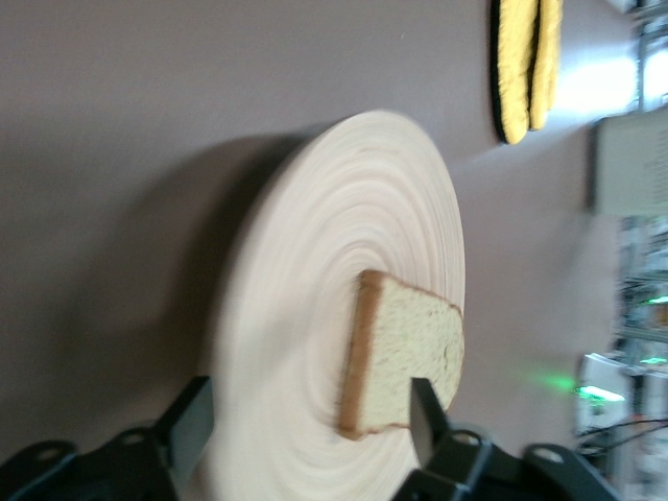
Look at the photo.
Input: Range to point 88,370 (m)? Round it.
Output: roughly 0.19 m
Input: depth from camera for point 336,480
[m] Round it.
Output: roughly 0.27 m
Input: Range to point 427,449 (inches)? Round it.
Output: roughly 5 in
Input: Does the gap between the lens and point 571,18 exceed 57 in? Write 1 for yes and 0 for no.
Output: 0
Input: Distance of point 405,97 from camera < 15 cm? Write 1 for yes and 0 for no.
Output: 0
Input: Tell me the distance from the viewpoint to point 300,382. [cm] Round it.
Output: roughly 24 cm
